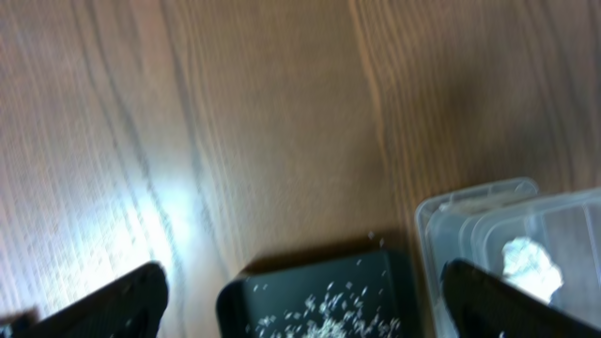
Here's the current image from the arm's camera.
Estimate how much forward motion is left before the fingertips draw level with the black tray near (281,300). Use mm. 156 mm
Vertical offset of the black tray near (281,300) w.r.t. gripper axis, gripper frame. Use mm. 193 mm down
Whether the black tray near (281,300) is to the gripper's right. nope
